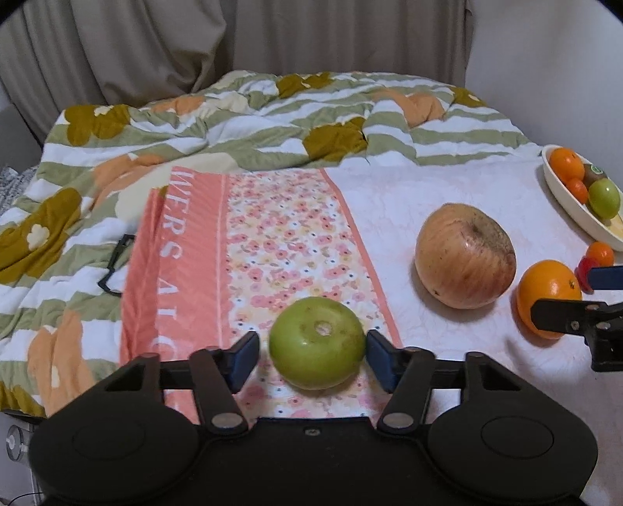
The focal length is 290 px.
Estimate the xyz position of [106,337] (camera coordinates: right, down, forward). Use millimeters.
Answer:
(-338, 109, 382)

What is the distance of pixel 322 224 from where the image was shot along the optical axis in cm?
24.3

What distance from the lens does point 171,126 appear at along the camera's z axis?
68.9cm

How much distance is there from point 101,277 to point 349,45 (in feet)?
4.246

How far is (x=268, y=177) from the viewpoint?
0.310m

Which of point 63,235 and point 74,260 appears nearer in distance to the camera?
point 74,260

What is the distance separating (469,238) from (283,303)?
0.421 feet

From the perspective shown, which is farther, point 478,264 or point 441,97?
point 441,97

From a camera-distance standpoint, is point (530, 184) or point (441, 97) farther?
point (441, 97)

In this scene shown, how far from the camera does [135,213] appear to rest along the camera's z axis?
0.508 metres

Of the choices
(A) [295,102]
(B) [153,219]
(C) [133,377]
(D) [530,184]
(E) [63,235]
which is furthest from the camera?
(A) [295,102]

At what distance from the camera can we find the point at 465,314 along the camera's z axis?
18.7cm

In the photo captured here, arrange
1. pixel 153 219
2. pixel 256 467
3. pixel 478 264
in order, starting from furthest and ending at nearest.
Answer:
pixel 153 219 → pixel 478 264 → pixel 256 467

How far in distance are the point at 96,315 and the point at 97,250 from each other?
16.0 centimetres

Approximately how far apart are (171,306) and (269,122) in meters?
0.634

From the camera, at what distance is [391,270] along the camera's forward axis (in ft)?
0.696

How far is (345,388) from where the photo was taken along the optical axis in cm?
16.4

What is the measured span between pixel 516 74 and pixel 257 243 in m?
1.249

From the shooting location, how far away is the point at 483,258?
14.6cm

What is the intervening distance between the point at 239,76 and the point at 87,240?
0.850 metres

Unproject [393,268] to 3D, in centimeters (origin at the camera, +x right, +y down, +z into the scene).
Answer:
(6.1, -0.2, 21.3)

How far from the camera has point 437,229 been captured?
164mm

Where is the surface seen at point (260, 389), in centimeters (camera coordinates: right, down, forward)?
(-3.1, 7.2, 16.6)
